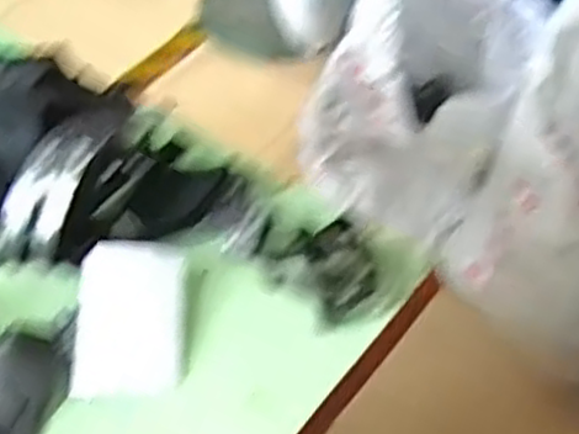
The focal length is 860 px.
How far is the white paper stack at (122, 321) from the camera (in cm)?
93.2
